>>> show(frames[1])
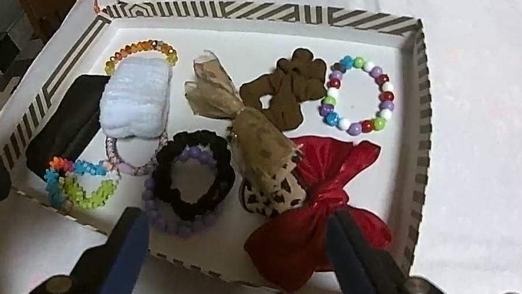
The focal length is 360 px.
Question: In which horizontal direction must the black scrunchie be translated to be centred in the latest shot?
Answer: Right.

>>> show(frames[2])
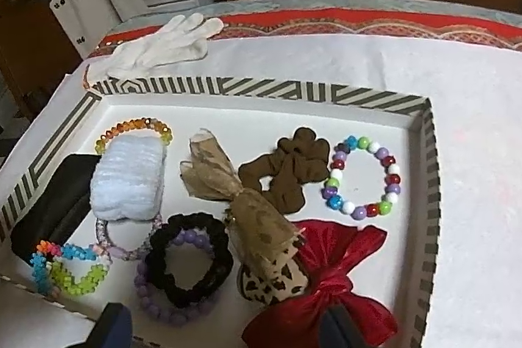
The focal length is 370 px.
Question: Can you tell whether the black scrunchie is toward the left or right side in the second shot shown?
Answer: Left.

